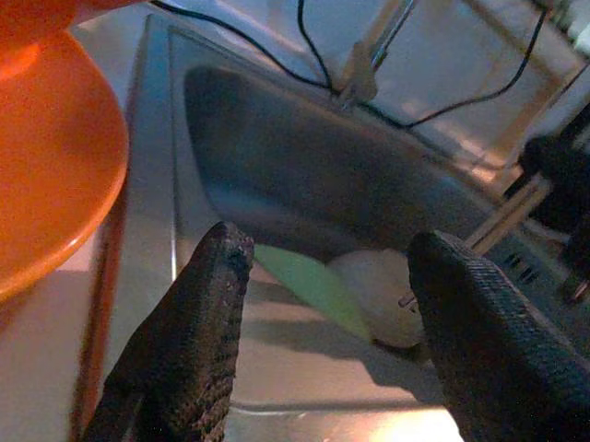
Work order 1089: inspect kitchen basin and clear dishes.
How far does the camera sit from the green plate located at (304, 281)? Give it in mm.
=> 447 millimeters.
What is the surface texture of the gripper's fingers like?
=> They look rough, with a fine ribbed or woven texture.
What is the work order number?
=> Work order 1089
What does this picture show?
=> Two dark gripper fingers reach over a metal sink holding a green dish and a whitish round dish, with a large orange dish at the left.
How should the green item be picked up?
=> Grip it gently by its rim and lift it slowly so it doesn't slip.
I'm trying to tell which is farther from the camera, the orange plate located at (51, 166) or the point at (469, 81).
=> The point at (469, 81) is the farther one.
